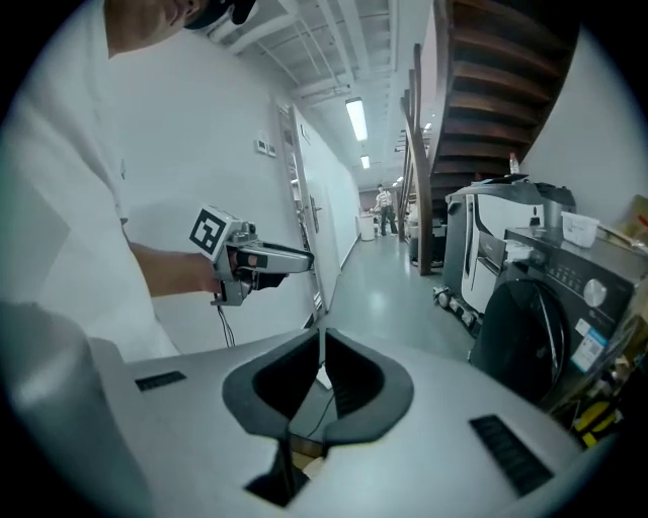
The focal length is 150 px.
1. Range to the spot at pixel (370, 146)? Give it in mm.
roughly 3259 mm
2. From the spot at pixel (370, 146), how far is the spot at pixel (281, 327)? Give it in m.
roughly 4.22 m
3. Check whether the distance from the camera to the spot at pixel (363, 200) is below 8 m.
yes
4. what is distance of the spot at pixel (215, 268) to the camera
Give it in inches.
roughly 7 in
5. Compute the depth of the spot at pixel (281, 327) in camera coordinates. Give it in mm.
roughly 1046 mm
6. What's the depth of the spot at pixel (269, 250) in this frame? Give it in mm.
roughly 217 mm
